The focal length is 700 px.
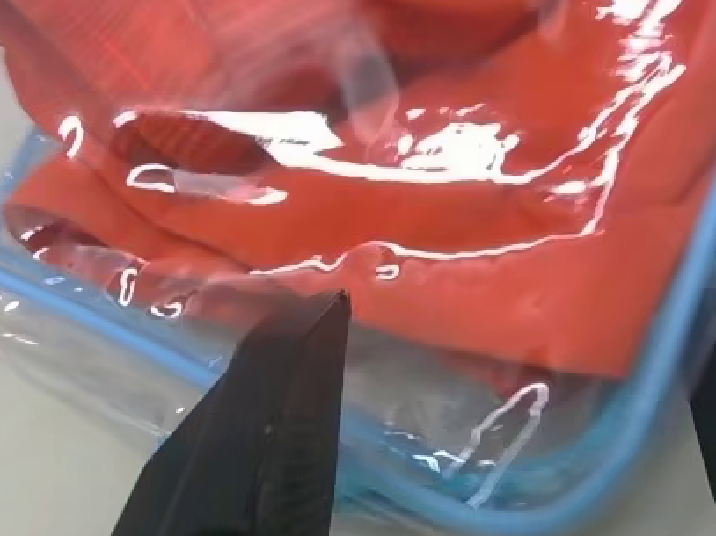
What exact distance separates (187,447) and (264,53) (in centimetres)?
9.6

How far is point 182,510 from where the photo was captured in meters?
0.06

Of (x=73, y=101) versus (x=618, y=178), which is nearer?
(x=618, y=178)

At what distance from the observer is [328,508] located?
0.08m

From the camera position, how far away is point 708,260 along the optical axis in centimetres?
8.1

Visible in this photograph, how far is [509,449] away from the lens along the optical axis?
93 millimetres

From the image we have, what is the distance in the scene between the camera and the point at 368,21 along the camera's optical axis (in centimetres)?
13.4

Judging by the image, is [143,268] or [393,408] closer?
[393,408]

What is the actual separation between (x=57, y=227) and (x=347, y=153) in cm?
7.0

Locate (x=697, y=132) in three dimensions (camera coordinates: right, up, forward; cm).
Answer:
(4.5, 1.8, 8.7)

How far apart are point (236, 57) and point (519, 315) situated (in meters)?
0.09

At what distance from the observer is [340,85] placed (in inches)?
5.38

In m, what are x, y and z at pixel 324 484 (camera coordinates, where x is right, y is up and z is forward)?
(-0.004, -0.025, 0.081)

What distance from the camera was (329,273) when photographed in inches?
4.85

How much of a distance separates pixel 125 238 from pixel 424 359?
78mm

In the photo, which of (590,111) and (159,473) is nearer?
(159,473)

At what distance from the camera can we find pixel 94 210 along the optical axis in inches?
6.12

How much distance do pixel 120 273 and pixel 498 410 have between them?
0.09 m

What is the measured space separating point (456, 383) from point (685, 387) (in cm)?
3.3

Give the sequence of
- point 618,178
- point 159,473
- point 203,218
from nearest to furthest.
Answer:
1. point 159,473
2. point 618,178
3. point 203,218

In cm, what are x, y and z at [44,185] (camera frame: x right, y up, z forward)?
(-6.8, 1.8, 16.0)

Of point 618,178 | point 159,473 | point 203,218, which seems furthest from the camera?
point 203,218

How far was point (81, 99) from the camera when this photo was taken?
0.525 feet
